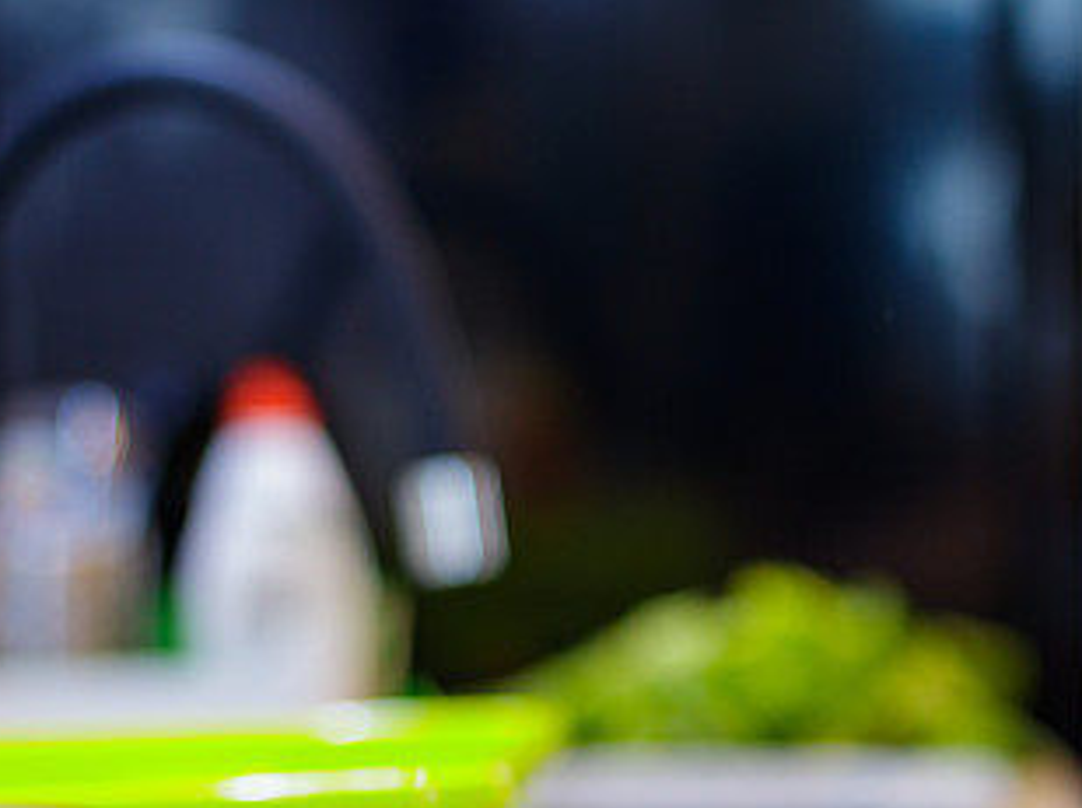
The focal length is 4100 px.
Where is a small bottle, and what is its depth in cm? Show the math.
Location: (278, 554)
Edges: (257, 362), (292, 704)
Apparent size = √((292 - 257)² + (704 - 362)²) = 344 px
Real size ≈ 16.5 cm
Distance from the camera = focal length · real size / apparent size = 4100 · 16.5 / 344 = 196.7 cm
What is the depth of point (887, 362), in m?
2.401
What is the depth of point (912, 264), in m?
2.398
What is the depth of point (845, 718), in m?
2.038
